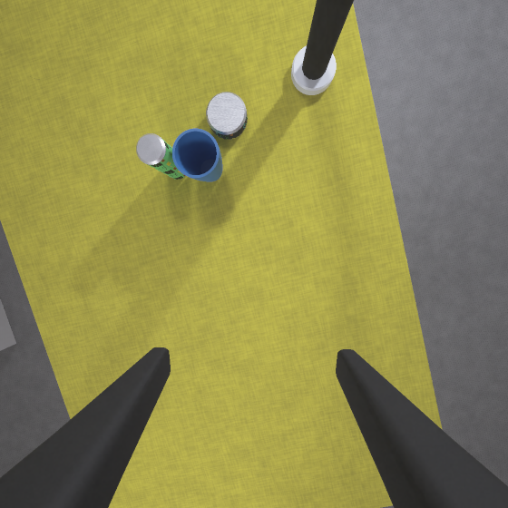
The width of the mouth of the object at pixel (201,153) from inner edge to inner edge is 0.08 meters.
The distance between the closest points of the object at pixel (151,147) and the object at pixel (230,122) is 0.09 meters.
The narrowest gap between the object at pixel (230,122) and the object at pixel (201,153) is 0.04 meters.
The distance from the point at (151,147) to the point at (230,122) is 0.18 meters.
